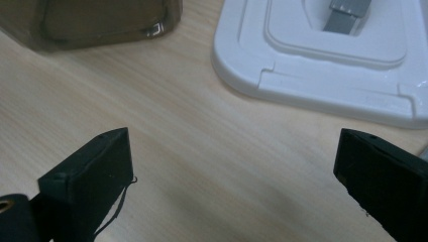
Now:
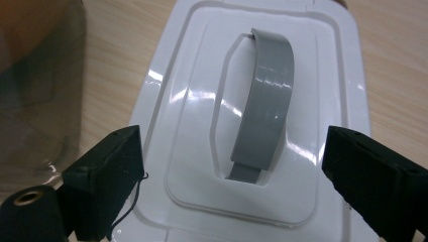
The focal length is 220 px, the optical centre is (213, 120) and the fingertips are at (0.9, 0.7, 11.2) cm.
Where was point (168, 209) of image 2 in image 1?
[268, 54]
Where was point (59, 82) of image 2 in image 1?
out of view
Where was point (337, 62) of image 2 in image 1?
out of view
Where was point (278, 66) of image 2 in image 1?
out of view
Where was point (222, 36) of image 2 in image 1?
out of view
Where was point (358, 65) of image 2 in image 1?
out of view
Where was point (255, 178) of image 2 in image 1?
[351, 27]
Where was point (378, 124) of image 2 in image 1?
out of view
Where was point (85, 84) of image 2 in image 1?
out of view
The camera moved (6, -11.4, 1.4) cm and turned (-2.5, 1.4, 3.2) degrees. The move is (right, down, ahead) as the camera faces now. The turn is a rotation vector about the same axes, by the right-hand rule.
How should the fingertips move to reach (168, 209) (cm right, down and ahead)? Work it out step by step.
In image 1: (268, 54)
Lens distortion: small
Without the rotation = (268, 54) rotated by (2.5, -1.4, -3.2) degrees = (259, 41)
Shift in y = 41 - 209 = -168 px
Pixels from centre = 41 - 120 = -79 px
Depth = (focal length * move down - pixels from centre * move ahead) / shift = (220 * (-11.4) - (-79) * 1.4) / (-168) = (-2508 - (-110.6)) / (-168) = -2397.4 / (-168) = 14.3 cm
Right of the camera = (x - centre x) * depth / focal length = (168 - 213) * 14.3 / 220 = -2.9 cm
Down from the camera = (y - centre y) * depth / focal length = (209 - 120) * 14.3 / 220 = 5.8 cm
From the fingertips = (right, down, depth) - fingertips = (-2.9, 5.8, 14.3) - (0.9, 0.7, 11.2) = (-3.8, 5.1, 3.1) cm
Would closing now pinch that exact spot? no
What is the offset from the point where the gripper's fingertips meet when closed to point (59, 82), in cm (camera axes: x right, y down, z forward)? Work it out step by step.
In image 1: out of view, so can't triangulate
Depth ~ 18.9 cm
Right of the camera ~ -13.4 cm
Down from the camera ~ -3.4 cm
From the fingertips = (right, down, depth) - fingertips = (-13.4, -3.4, 18.9) - (0.9, 0.7, 11.2) = (-14.3, -4.1, 7.7) cm
Would closing now pinch that exact spot? no
